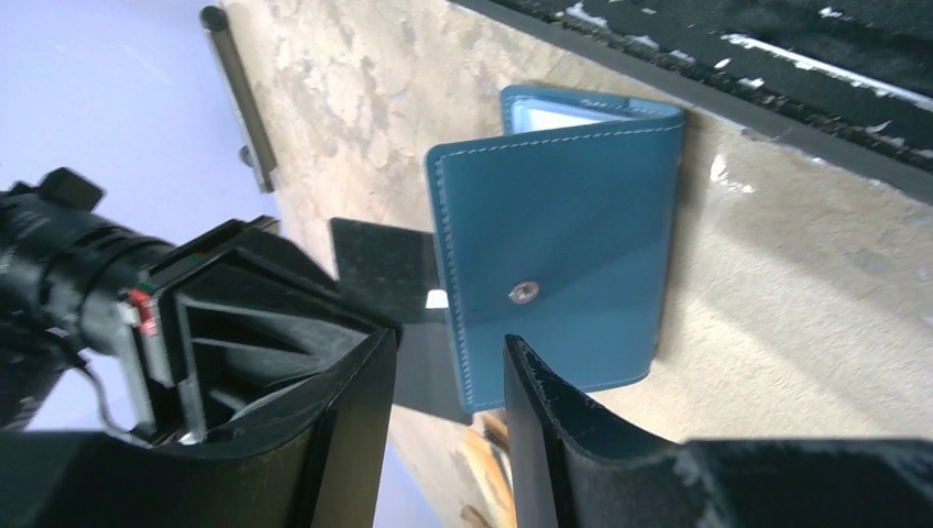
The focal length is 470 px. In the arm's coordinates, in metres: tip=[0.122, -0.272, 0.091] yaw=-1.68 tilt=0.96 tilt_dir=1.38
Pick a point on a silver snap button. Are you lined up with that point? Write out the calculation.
Silver snap button: at (526, 290)
Going straight down, the gripper lands at: (502, 316)
Offset right in the picture ≈ 0.000 m
Offset up in the picture ≈ 0.007 m
Picture right, in the arm's axes = (cos(yaw), sin(yaw)) = (cos(-1.68), sin(-1.68)) = (-0.109, -0.994)
Picture up, in the arm's axes = (-sin(yaw), cos(yaw)) = (0.994, -0.109)
Move = offset right × picture right + offset up × picture up = 0.000 × (-0.109, -0.994) + 0.007 × (0.994, -0.109) = (0.007, -0.001) m
Goal = tip + move = (0.122, -0.272) + (0.007, -0.001) = (0.129, -0.273) m
Distance to move = √(0.007² + (-0.001)²) = 0.007 m
Lined up (within 0.02 m)? 0.007 < 0.02, so yes
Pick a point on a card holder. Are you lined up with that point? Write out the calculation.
Card holder: at (552, 195)
Going straight down, the gripper lands at: (502, 316)
Offset right in the picture ≈ -0.004 m
Offset up in the picture ≈ 0.038 m
Picture right, in the arm's axes = (cos(yaw), sin(yaw)) = (cos(-1.68), sin(-1.68)) = (-0.109, -0.994)
Picture up, in the arm's axes = (-sin(yaw), cos(yaw)) = (0.994, -0.109)
Move = offset right × picture right + offset up × picture up = -0.004 × (-0.109, -0.994) + 0.038 × (0.994, -0.109) = (0.038, 0.000) m
Goal = tip + move = (0.122, -0.272) + (0.038, 0.000) = (0.160, -0.272) m
Distance to move = √(0.038² + 0.000²) = 0.038 m
Lined up (within 0.02 m)? 0.038 ≥ 0.02, so no
